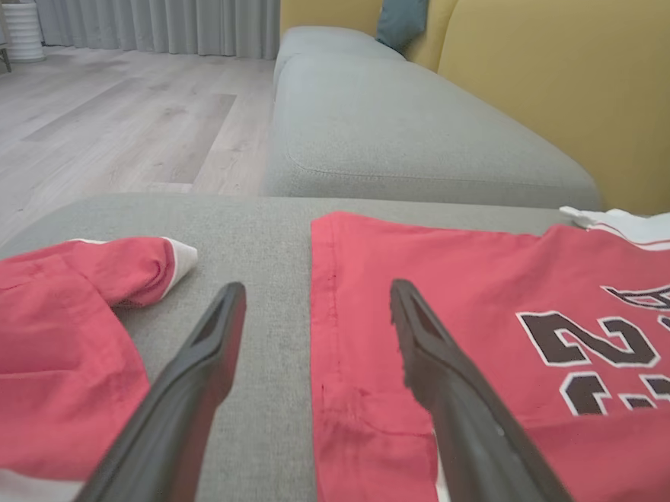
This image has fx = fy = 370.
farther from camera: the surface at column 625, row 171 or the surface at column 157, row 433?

surface at column 625, row 171

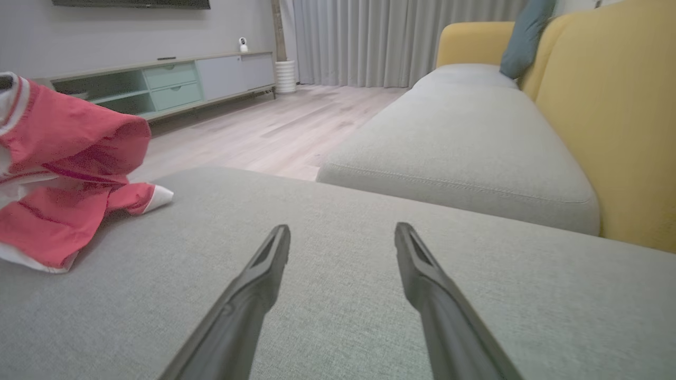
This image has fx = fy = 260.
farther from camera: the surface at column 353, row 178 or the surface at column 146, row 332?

surface at column 353, row 178

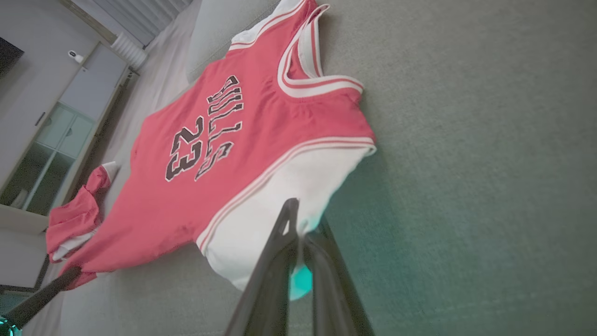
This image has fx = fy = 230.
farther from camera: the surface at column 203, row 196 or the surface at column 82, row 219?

surface at column 82, row 219

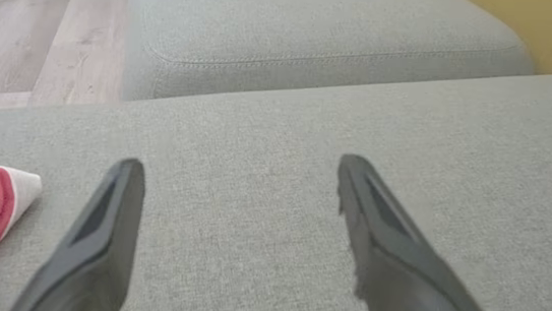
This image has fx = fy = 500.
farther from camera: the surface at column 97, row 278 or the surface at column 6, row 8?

surface at column 6, row 8

